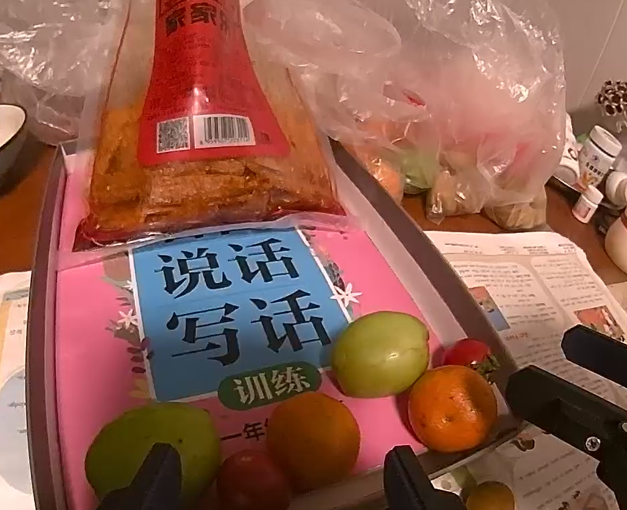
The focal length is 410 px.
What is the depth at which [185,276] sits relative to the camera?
0.760ft

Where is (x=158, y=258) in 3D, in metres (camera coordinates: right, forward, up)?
(-0.094, 0.240, 0.000)

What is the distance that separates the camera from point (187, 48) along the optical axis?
23.6 centimetres

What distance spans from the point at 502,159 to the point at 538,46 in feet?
0.36

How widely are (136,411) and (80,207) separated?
0.18 meters

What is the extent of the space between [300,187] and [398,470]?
0.685 feet

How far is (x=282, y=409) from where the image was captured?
0.15 meters

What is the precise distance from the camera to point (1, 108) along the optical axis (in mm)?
320

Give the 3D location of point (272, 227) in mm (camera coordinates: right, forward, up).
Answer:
(-27, 274, 18)

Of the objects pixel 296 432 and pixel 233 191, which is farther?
pixel 233 191

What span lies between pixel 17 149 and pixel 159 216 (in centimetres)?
17.7

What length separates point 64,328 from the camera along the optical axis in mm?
187

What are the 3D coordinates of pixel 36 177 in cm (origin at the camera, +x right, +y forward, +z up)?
(-24.2, 30.6, 8.3)

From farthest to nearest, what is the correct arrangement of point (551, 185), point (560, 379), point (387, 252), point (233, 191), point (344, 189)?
point (551, 185)
point (344, 189)
point (387, 252)
point (233, 191)
point (560, 379)

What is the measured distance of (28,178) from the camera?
0.994ft

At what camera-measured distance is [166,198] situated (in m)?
0.24

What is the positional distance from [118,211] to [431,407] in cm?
20.9

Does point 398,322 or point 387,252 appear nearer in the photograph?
point 398,322

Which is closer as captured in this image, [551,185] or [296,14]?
[296,14]

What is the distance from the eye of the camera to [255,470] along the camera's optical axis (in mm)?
130

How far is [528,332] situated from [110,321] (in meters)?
0.28

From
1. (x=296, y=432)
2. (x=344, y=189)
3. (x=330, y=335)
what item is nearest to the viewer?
(x=296, y=432)

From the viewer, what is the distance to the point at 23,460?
13.8 cm
